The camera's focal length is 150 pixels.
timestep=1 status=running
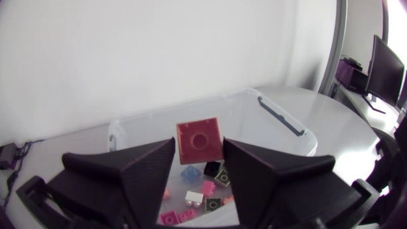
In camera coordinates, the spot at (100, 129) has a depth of 16.6 inches.
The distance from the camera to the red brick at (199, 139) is 4.2 inches.
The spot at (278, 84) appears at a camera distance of 31.3 inches.
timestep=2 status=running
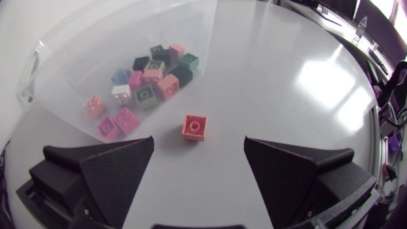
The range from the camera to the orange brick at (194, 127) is 8.4 inches.
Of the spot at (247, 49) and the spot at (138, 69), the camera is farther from the spot at (247, 49).
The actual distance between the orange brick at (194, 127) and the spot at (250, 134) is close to 3.6 inches.
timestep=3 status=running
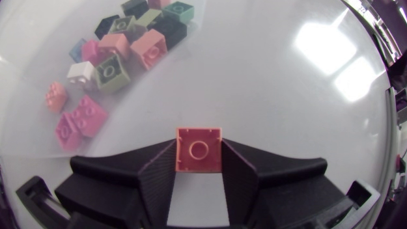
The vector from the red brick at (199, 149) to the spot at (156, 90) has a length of 3.1 inches.
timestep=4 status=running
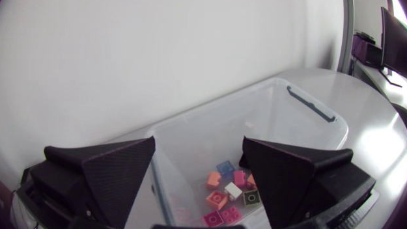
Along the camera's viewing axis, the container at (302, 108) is 9.4 inches out.
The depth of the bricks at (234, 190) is 10.2 inches.
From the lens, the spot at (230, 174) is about 12.1 inches away.
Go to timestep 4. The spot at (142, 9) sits 11.6 inches from the camera.
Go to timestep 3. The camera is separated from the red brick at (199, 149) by 4.0 inches.
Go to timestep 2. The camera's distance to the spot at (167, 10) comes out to 4.5 inches.
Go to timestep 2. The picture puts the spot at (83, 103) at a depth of 4.4 inches.
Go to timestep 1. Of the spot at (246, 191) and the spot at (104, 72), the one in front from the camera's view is the spot at (246, 191).
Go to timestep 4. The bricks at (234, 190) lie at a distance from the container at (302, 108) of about 8.1 inches.
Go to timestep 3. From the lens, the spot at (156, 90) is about 5.7 inches away.
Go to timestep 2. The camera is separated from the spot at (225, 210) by 6.6 inches.
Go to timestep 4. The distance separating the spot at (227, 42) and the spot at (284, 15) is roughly 13.3 inches.
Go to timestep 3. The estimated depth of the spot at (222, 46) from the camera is 6.4 inches.
